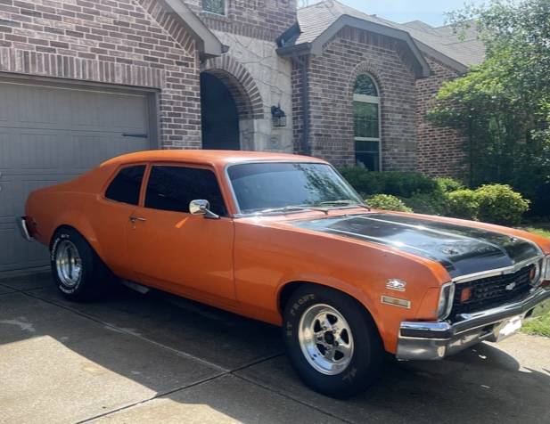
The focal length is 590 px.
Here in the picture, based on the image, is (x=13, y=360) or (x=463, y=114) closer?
(x=13, y=360)

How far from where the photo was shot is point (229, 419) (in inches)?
143

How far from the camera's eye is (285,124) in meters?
12.3

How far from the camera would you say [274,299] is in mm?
4234

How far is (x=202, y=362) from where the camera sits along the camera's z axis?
15.0 ft

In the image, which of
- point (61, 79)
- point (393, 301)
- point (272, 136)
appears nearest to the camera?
point (393, 301)

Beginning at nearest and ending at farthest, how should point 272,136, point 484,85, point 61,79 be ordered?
point 61,79, point 272,136, point 484,85

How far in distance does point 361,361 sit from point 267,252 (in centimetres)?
103

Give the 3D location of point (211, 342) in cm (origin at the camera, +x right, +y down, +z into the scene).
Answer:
(-54, 111, 505)

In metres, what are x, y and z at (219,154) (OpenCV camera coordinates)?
(-0.48, -0.50, 5.18)

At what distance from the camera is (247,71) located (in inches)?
464

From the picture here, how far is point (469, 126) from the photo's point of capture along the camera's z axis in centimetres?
1616

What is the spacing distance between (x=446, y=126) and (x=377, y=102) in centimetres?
328

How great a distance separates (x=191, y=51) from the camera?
9.38 m

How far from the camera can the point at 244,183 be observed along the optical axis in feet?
16.0

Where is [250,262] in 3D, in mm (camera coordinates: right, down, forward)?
(-184, 370, 4359)

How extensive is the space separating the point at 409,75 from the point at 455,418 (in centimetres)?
1232

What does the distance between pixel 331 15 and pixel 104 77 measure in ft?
21.7

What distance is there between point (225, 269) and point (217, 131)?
29.3 ft

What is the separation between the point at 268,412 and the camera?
3.72 metres

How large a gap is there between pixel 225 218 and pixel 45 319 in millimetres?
2223

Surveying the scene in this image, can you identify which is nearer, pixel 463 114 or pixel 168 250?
pixel 168 250

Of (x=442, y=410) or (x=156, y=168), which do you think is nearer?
(x=442, y=410)
